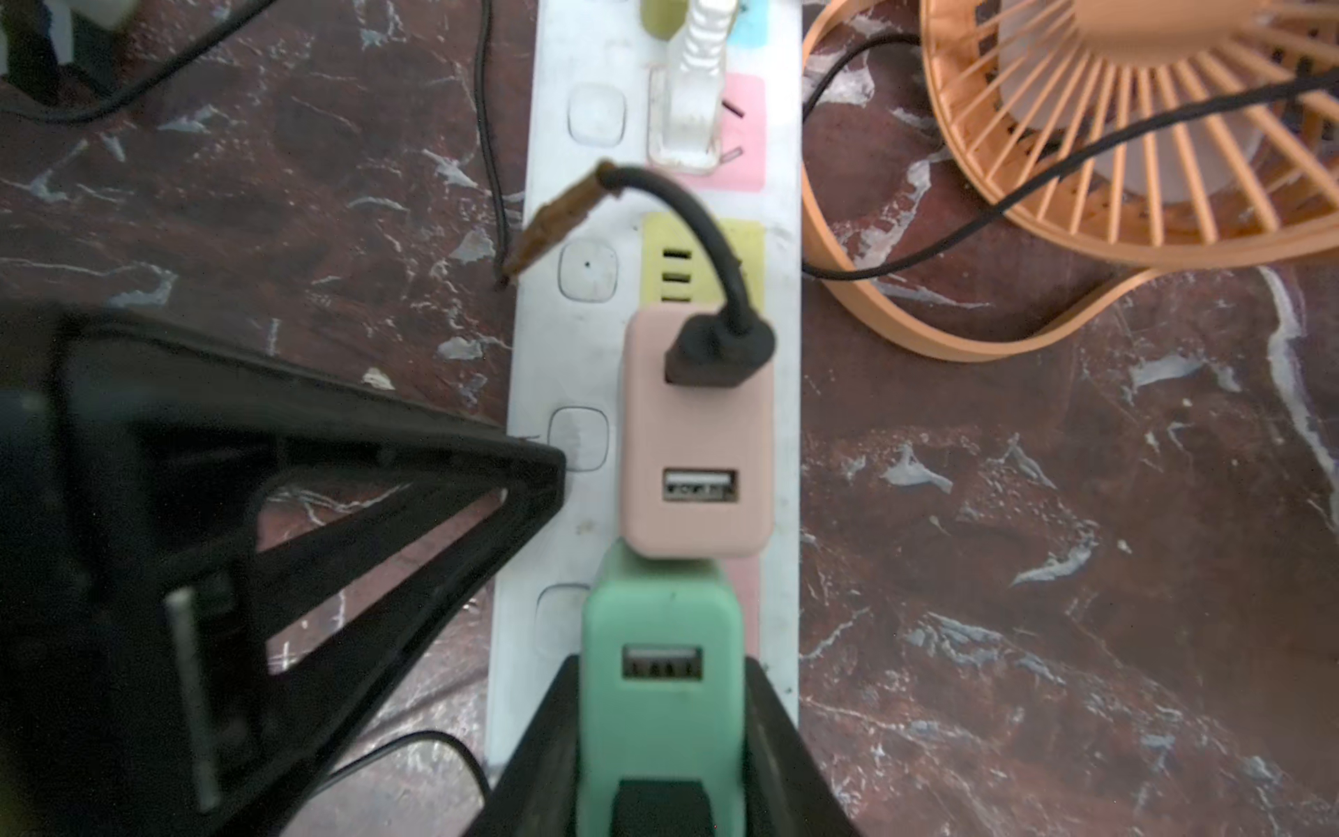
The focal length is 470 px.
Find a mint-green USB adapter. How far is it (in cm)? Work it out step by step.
Location: (662, 620)
Edge pixels: (579, 688), (743, 688)
Size in the image = 743 − 579 = 164 px
True size ≈ 2.5 cm
Distance from the camera = focal length × true size / size in the image = 470 × 2.5 / 164 = 7.2 cm
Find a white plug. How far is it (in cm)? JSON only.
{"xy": [690, 79], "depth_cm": 11.6}
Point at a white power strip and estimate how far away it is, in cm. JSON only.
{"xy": [597, 54], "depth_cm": 13.4}
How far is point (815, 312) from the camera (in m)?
0.17
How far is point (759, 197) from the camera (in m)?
0.14
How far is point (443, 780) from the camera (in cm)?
13.6
